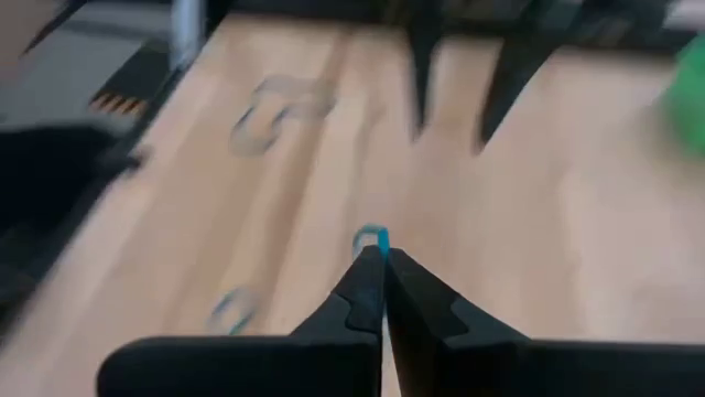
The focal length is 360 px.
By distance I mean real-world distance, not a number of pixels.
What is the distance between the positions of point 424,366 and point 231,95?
15.60 inches

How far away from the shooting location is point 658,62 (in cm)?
44.5

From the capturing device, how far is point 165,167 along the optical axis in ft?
1.134

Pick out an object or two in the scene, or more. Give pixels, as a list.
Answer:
- thin teal rubber band (371, 239)

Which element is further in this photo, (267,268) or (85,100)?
(85,100)

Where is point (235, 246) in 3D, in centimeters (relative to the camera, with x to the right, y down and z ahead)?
(-9.9, 3.9, 30.0)

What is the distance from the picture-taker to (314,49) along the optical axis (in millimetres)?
454

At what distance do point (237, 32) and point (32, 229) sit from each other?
324 mm

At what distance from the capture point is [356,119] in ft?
1.261

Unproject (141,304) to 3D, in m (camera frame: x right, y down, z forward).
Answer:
(-0.163, 0.080, 0.272)

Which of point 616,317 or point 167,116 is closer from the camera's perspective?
point 616,317

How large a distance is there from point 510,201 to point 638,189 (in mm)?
128

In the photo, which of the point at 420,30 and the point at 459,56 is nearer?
the point at 420,30

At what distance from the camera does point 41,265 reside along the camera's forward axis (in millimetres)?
287

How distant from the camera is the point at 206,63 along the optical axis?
43.6 cm

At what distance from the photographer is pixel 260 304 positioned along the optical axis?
0.273 meters

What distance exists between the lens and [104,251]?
0.971 feet

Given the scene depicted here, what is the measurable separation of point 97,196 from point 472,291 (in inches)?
13.39
